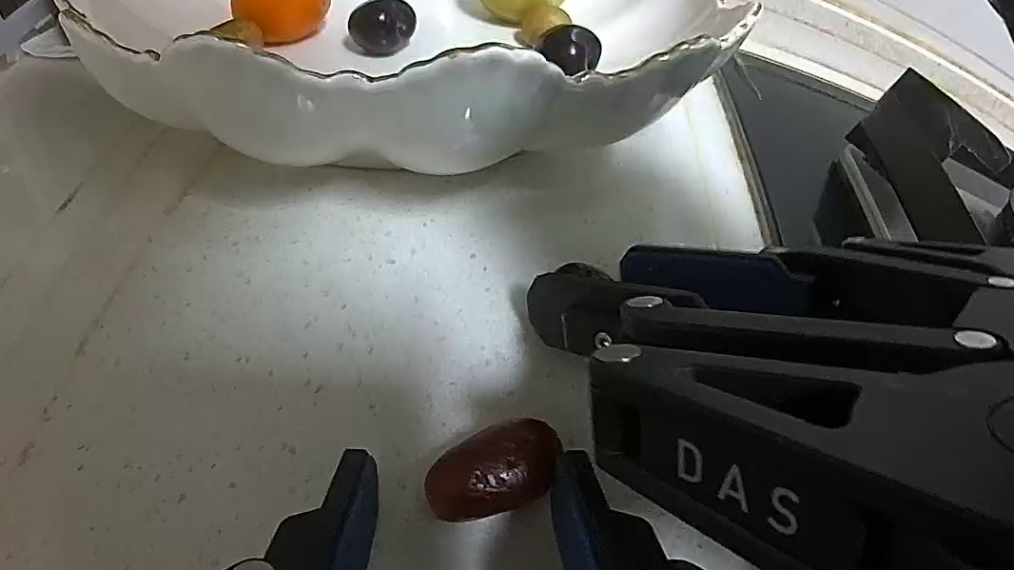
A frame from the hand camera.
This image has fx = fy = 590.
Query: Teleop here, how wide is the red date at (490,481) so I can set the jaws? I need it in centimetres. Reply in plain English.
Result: The red date at (490,481): about 1.9 centimeters.
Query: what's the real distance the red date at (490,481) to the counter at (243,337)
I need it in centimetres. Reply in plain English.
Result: Approximately 7.8 centimeters.
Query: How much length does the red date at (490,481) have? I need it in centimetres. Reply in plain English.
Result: About 3.2 centimeters, I think.
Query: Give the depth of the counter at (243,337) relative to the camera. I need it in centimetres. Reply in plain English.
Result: Depth: 15.0 centimeters.
